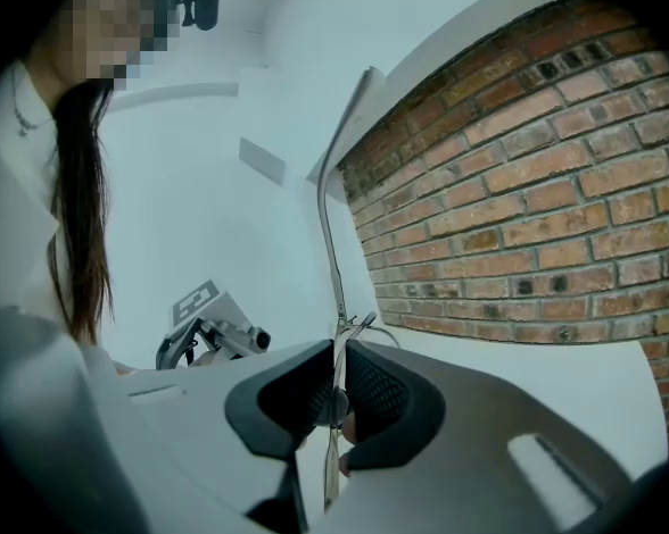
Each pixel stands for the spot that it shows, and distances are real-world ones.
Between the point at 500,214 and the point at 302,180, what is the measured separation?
66.9 cm

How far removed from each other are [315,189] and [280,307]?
0.48m

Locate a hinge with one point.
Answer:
(341, 331)

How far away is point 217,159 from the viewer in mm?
538

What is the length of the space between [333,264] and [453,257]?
16.41 inches

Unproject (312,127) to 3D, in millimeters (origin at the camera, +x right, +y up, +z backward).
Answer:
(-81, 472, -481)

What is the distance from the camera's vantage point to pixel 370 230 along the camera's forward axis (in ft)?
2.10

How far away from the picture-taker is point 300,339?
60.7cm

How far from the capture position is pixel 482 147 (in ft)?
0.83

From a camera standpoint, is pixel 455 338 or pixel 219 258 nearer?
pixel 455 338

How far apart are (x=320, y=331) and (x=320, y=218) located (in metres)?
0.44

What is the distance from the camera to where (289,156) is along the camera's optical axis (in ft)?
2.06

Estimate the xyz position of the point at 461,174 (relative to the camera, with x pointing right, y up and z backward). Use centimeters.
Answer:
(30.4, 22.2, -31.8)

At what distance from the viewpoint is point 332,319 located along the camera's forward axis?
0.65 meters

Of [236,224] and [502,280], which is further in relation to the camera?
[236,224]

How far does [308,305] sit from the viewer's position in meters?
0.63

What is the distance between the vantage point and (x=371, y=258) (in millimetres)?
677
